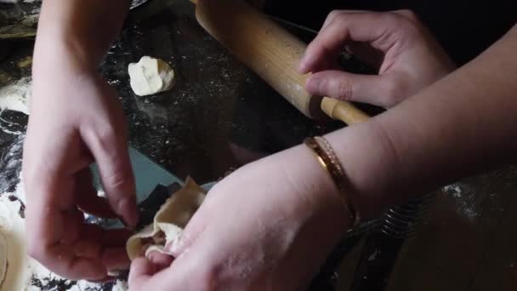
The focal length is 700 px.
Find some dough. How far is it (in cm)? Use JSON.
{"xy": [167, 221], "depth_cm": 47.5}
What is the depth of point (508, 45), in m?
0.442
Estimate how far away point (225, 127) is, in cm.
64.8
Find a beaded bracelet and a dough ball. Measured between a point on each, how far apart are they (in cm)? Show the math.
Beaded bracelet: at (333, 172), depth ~ 40.4 cm
Dough ball: at (150, 76), depth ~ 66.0 cm
Offset across the image ~ 16.5 cm
Depth offset = 66.0 - 40.4 = 25.6 cm
Distance = sqrt(offset across the image**2 + depth offset**2) = sqrt(16.5**2 + 25.6**2) = 30.5 cm
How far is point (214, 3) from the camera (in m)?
0.669
